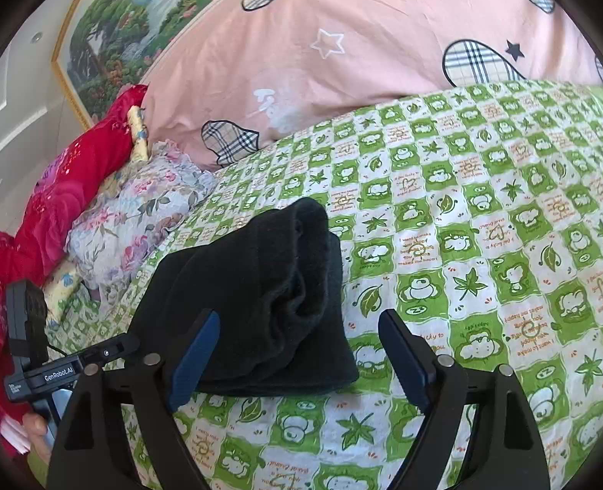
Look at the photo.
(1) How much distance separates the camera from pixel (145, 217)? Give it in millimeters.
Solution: It's about 466 mm away.
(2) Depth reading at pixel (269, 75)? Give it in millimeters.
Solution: 356 mm from the camera.
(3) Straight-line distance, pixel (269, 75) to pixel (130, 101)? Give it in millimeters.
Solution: Around 529 mm, point to point.
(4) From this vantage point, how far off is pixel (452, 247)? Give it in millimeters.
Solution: 172 mm from the camera.
